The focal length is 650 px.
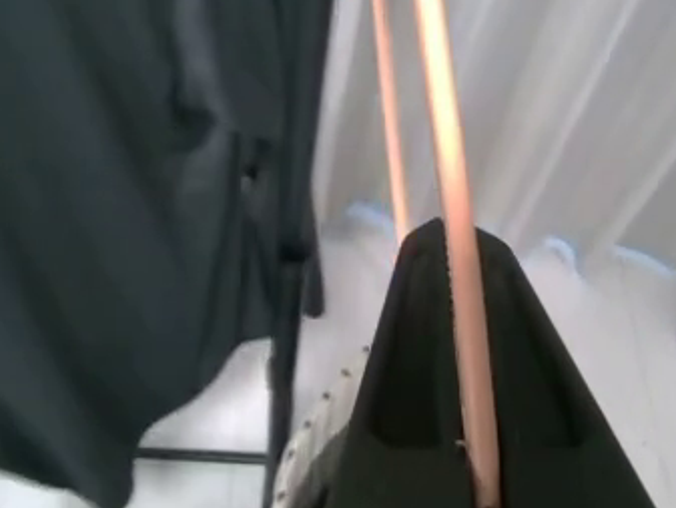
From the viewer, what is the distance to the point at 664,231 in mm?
1403

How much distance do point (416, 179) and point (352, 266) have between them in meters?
0.23

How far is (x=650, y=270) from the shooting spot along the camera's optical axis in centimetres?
148.2

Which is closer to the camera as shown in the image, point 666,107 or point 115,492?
point 115,492

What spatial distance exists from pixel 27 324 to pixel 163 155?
0.524ft

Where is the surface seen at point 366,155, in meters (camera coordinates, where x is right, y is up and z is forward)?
(0.057, 0.189, 1.248)

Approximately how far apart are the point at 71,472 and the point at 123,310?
19.3cm

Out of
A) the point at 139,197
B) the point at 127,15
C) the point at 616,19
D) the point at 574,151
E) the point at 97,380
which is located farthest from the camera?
the point at 574,151

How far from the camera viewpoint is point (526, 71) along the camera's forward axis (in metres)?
1.06

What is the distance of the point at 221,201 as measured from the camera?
0.58m

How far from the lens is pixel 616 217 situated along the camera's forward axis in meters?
1.31

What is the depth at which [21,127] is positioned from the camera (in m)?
0.39

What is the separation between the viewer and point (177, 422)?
3.784 ft

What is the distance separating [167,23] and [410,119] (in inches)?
31.25

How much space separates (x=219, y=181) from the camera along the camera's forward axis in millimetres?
565

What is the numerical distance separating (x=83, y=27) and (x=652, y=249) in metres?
1.40

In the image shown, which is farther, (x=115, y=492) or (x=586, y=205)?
(x=586, y=205)

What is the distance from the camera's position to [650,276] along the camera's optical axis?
1.47m

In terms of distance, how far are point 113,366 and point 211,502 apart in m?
0.55

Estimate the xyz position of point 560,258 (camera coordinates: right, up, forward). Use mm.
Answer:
(520, -9, 1462)

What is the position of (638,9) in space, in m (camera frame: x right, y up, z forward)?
(0.446, 0.363, 0.919)

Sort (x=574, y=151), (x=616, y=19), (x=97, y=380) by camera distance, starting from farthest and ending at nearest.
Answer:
(x=574, y=151) → (x=616, y=19) → (x=97, y=380)

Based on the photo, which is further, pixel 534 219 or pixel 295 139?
pixel 534 219
